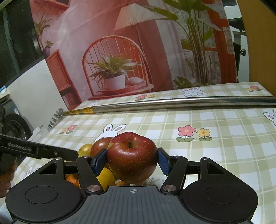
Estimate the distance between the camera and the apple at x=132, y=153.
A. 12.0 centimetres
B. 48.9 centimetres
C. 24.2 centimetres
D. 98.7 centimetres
A
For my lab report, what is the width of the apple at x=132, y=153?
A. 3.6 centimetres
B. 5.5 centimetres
B
